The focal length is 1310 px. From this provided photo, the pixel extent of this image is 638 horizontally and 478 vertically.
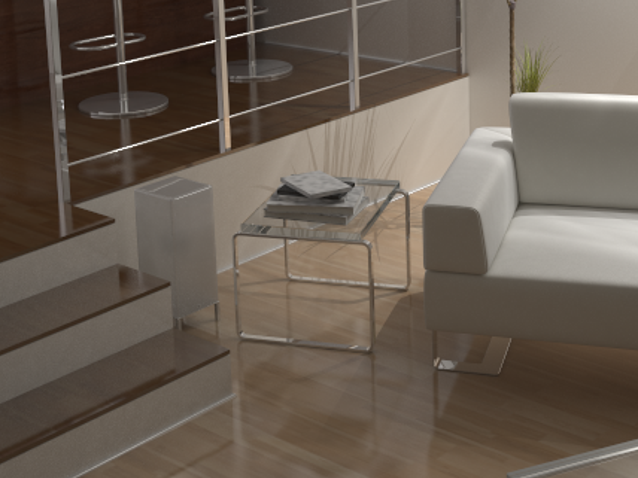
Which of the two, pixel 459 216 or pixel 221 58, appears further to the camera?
pixel 221 58

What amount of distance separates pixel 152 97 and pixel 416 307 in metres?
1.68

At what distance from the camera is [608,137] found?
4261 mm

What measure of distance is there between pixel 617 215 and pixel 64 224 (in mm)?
1754

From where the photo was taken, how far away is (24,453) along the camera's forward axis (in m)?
3.46

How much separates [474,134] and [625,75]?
121cm

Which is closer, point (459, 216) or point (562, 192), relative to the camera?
point (459, 216)

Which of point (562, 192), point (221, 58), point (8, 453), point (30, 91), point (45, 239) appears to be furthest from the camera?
point (30, 91)

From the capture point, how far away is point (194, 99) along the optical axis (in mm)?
5649

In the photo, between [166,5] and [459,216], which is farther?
[166,5]

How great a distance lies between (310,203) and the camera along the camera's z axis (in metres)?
4.26

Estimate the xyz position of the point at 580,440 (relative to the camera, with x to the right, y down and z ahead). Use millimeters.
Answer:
(710, 534, 3738)

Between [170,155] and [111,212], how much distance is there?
1.42ft

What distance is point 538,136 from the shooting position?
4.33 meters

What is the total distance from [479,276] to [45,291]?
4.29 ft

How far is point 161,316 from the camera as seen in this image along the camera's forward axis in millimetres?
4086

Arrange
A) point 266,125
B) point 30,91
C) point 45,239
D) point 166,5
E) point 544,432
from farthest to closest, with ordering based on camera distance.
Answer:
point 166,5, point 30,91, point 266,125, point 45,239, point 544,432

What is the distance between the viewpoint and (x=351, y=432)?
3.81 meters

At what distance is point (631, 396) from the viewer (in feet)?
13.0

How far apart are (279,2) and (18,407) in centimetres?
343

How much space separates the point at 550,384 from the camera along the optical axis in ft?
13.3

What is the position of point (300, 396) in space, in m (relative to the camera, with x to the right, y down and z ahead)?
(-0.06, 0.46, 4.01)

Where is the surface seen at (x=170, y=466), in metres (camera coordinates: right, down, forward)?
(-0.40, 0.60, 3.65)
